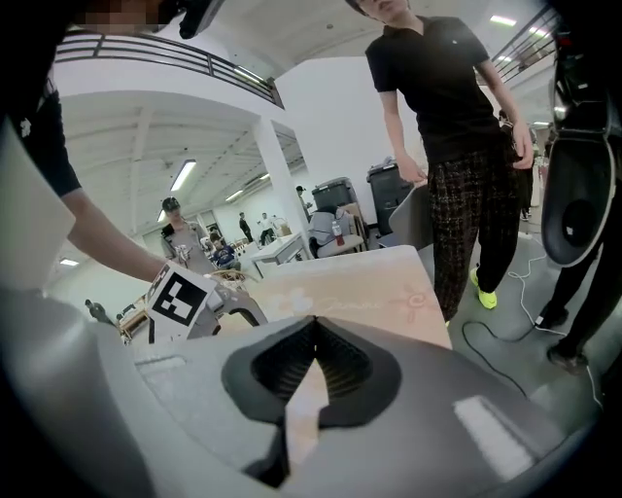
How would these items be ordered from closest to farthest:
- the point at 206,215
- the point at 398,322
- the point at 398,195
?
1. the point at 398,322
2. the point at 398,195
3. the point at 206,215

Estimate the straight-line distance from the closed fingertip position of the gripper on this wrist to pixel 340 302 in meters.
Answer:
0.286

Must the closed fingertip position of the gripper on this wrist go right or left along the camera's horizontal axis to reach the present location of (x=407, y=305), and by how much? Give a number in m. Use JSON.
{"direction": "right", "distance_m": 0.206}

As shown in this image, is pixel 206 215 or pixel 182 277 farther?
pixel 206 215

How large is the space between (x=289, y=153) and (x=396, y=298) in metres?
4.854

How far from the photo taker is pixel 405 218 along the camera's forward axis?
2.336 feet

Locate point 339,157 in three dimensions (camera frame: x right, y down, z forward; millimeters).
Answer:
(433, -1522, 2374)

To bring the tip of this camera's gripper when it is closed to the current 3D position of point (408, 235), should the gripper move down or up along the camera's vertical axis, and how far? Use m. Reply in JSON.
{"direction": "up", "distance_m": 0.094}

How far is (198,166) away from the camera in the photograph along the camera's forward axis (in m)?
2.521

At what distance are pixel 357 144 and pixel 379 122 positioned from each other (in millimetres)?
542

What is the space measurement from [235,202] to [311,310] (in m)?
6.012

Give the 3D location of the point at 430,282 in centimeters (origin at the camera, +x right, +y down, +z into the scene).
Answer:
(27.9, 9.6, 29.9)

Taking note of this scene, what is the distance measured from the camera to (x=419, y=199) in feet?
2.100

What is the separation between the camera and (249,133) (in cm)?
224.5

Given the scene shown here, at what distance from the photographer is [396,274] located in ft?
1.233

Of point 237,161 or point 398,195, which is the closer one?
point 398,195

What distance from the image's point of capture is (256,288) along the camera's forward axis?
1.944 feet

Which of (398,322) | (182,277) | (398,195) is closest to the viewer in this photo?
(182,277)

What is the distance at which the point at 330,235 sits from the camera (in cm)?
156.3

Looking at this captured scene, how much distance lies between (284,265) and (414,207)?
73.0 cm

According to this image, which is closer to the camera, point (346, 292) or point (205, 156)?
point (346, 292)

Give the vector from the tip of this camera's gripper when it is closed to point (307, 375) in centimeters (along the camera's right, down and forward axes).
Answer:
(-0.6, 18.1, 10.1)

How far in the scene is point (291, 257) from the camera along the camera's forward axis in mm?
1924

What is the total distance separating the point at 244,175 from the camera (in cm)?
436.9

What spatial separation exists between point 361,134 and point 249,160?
9.555 ft

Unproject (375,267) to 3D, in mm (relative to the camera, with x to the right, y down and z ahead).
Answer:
(190, 78, 439)

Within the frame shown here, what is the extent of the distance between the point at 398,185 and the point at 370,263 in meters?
1.620
